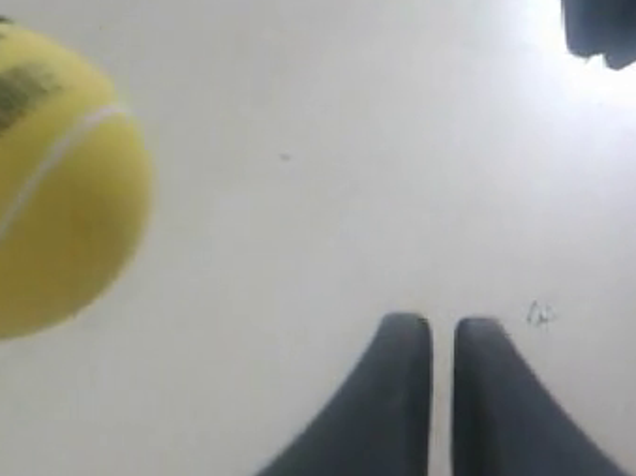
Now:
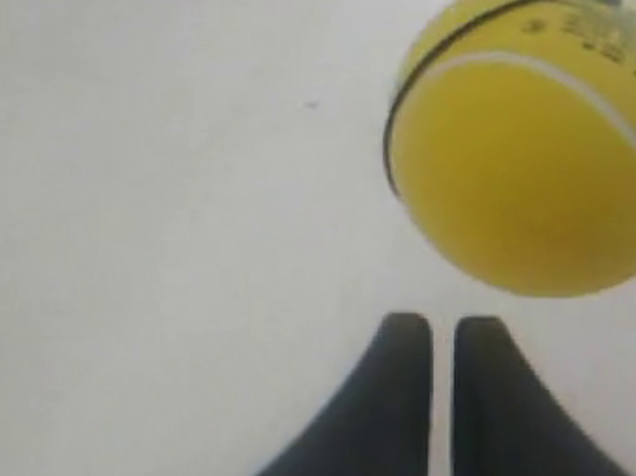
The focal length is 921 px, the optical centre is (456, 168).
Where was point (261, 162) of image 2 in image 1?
[236, 201]
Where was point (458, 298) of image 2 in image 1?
hidden
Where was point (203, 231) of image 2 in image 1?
[179, 260]
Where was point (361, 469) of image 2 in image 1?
on the gripper
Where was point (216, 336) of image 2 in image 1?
[184, 352]
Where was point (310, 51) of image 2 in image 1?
[288, 105]
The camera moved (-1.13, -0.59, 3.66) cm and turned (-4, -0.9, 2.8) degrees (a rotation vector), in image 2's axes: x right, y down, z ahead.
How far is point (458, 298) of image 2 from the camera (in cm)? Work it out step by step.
In image 1: hidden, so can't triangulate
Estimated depth: about 28.8 cm
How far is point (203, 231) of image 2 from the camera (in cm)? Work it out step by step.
In image 1: (179, 260)
Lens distortion: small
Without the rotation = (179, 260) rotated by (4, 0.9, -2.8) degrees = (199, 208)
Disparity in y = 208 - 231 = -23 px
Pixels from centre = 208 - 168 = 40 px
Depth = (focal length * move down - pixels from centre * move ahead) / disparity = (921 * (-0.59) - 40 * 3.66) / (-23) = (-543.39 - 146.4) / (-23) = -689.79 / (-23) = 30.0 cm
